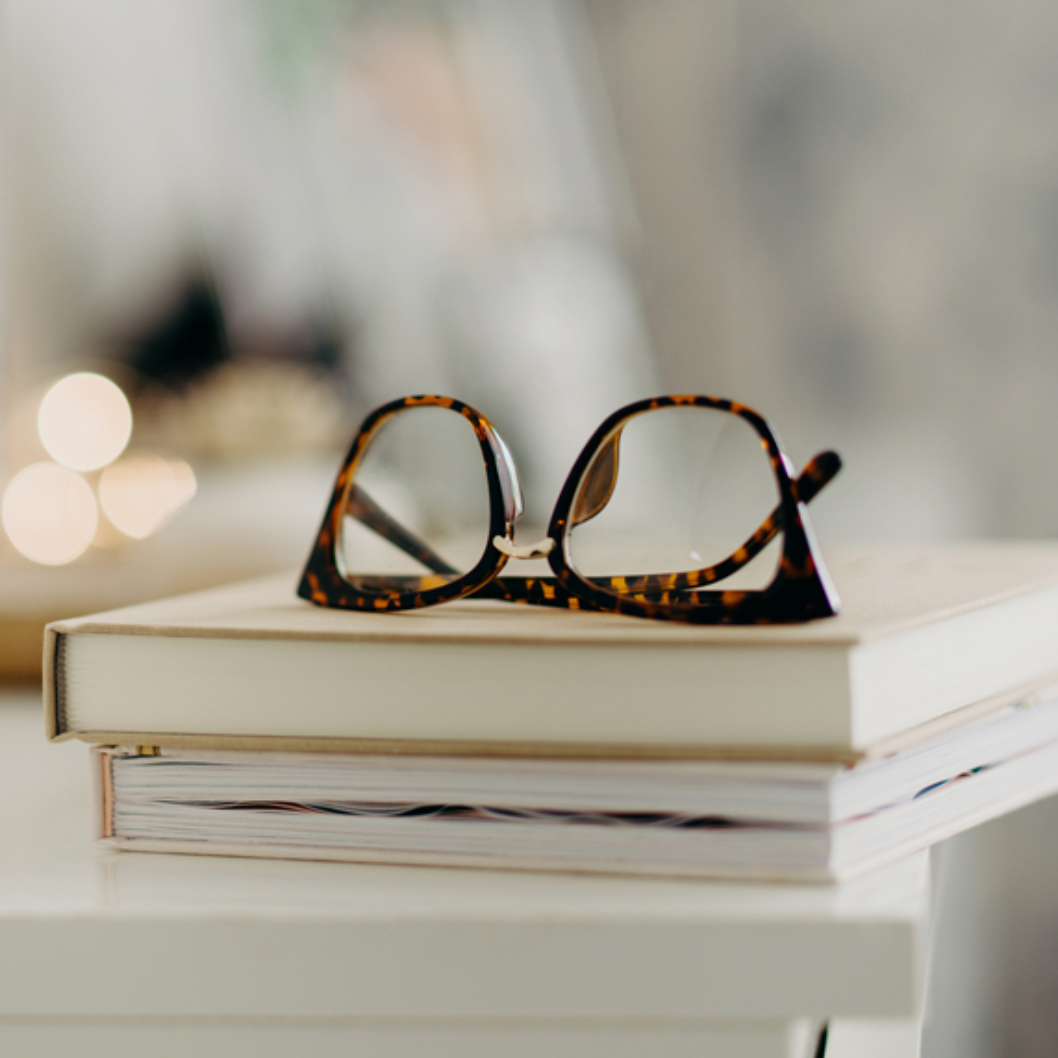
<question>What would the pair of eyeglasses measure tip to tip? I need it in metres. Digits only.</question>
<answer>0.129</answer>
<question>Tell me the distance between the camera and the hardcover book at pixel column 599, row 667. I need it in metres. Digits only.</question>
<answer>0.439</answer>
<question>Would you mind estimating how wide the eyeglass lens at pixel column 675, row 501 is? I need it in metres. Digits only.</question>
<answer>0.049</answer>
